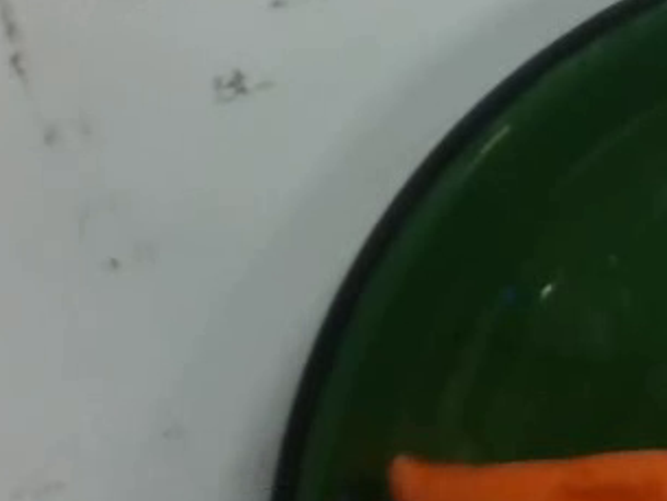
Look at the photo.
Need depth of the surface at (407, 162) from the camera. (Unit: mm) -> Close to 250 mm.
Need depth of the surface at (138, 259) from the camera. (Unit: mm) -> Close to 252 mm.
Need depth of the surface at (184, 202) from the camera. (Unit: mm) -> Close to 254 mm.
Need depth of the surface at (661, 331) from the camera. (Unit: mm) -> Close to 228 mm.
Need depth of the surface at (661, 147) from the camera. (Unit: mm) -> Close to 229 mm.
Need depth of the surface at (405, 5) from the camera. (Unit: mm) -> Close to 259 mm.
